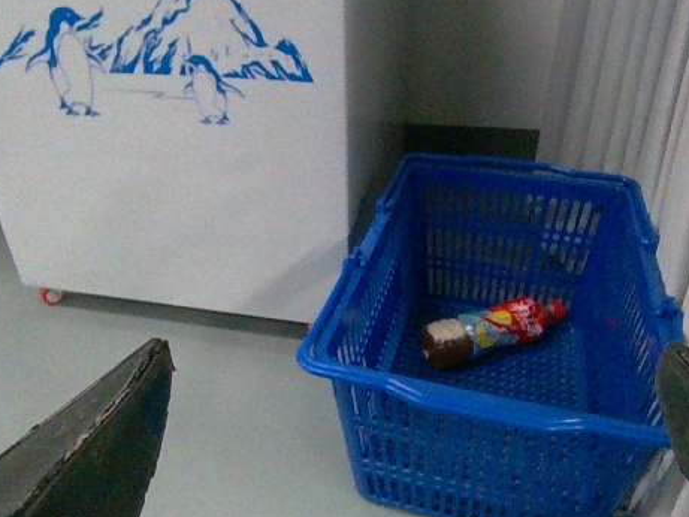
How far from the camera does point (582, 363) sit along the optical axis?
2.694 ft

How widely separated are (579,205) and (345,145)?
352 millimetres

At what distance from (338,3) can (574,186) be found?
1.342 feet

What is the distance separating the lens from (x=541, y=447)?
530mm

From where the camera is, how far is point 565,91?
1.010 m

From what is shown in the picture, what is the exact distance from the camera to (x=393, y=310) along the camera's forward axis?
0.791 metres

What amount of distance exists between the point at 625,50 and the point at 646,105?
11.5 centimetres

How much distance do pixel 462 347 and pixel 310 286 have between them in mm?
219

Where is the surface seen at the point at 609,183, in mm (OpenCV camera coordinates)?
(351, -100, 774)

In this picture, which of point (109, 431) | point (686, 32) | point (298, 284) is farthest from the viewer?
point (298, 284)

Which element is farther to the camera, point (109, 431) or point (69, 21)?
point (69, 21)

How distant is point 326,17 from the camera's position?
1.971 feet

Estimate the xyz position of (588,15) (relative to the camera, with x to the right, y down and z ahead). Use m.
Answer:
(0.389, -0.388, 0.917)

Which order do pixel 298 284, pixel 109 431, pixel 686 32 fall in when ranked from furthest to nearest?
pixel 298 284
pixel 686 32
pixel 109 431

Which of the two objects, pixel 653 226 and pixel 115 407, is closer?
pixel 115 407

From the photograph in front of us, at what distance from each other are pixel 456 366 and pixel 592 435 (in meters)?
0.339

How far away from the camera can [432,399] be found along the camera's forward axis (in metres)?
0.511

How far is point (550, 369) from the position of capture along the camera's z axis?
817 mm

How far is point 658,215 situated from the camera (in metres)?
0.629

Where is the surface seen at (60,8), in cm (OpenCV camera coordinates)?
(-31.1, -27.4, 64.2)

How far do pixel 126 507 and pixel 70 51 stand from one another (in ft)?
2.297

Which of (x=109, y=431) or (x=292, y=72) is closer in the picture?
(x=109, y=431)

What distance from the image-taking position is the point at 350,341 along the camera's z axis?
0.639 m
